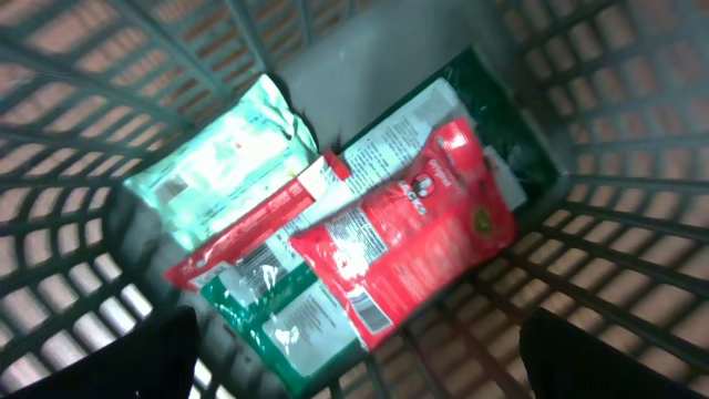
Does the end effector need a leftward or rightward shift to align with the packet at (x=429, y=225)?
Right
What is the separation between the fingertips and the barcode at (x=370, y=314), in centimeters?
18.4 cm
Estimate how much forward motion is left before the fingertips come level with the packet at (x=429, y=225). Use centimeters.
16.0 cm
